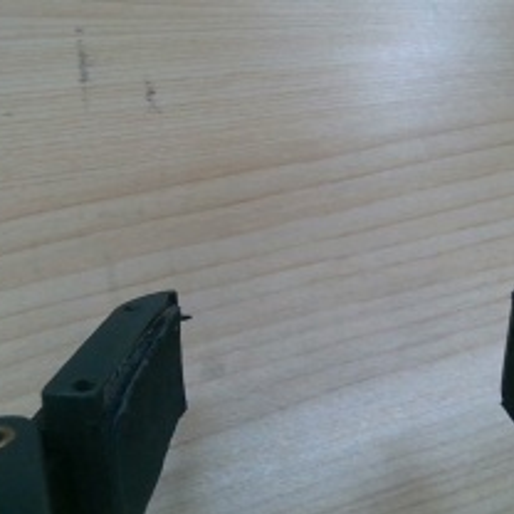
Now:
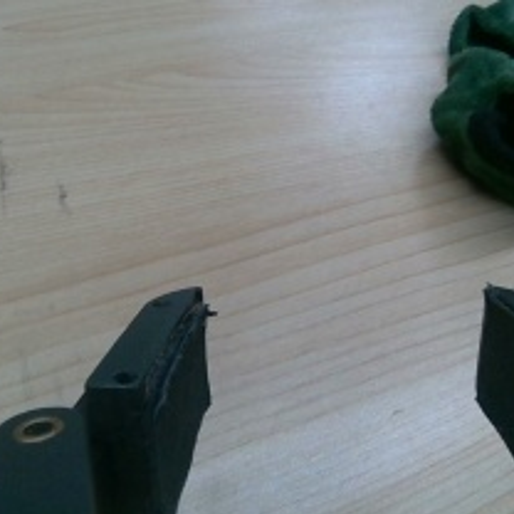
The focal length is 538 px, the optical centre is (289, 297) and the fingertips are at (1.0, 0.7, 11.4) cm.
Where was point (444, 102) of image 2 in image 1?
out of view
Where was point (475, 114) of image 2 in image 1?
out of view
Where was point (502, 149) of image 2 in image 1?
out of view
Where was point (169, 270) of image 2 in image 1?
[271, 181]
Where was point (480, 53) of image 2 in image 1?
out of view
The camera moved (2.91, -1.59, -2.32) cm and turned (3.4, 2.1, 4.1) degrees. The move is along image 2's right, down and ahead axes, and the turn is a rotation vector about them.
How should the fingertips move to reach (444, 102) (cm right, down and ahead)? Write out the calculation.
Match in image 1: out of view, so can't triangulate
Estimated depth ≈ 22.7 cm
Right of the camera = (x - centre x) × depth / focal length = (444 - 289) × 22.7 / 538 = 6.5 cm
Down from the camera = (y - centre y) × depth / focal length = (102 - 297) × 22.7 / 538 = -8.2 cm
Offset = (right, down, depth) - fingertips = (6.5, -8.2, 22.7) - (1.0, 0.7, 11.4) = (5.5, -8.9, 11.3) cm
Between the fingers? no
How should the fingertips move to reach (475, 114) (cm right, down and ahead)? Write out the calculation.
Match in image 1: out of view, so can't triangulate
Estimated depth ≈ 20.3 cm
Right of the camera = (x - centre x) × depth / focal length = (475 - 289) × 20.3 / 538 = 7.0 cm
Down from the camera = (y - centre y) × depth / focal length = (114 - 297) × 20.3 / 538 = -6.9 cm
Offset = (right, down, depth) - fingertips = (7.0, -6.9, 20.3) - (1.0, 0.7, 11.4) = (6.0, -7.6, 8.9) cm
Between the fingers? no
